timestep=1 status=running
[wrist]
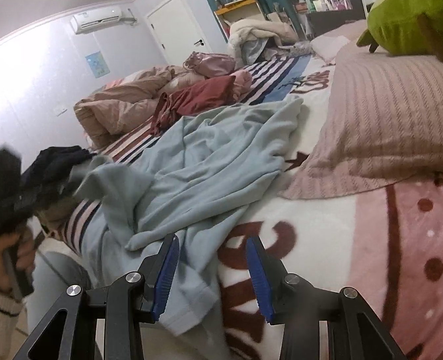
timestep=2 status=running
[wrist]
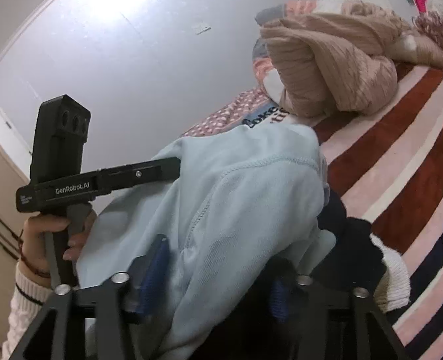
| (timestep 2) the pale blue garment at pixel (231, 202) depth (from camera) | 9.4 centimeters |
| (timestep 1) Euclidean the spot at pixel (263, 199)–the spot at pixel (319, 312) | 16.3 centimeters |
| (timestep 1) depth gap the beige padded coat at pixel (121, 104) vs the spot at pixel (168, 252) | 78.0 centimeters |
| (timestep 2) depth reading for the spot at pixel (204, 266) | 8.0 centimeters |
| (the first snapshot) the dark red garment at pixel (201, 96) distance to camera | 59.4 centimeters |
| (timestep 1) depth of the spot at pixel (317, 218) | 16.8 centimeters |
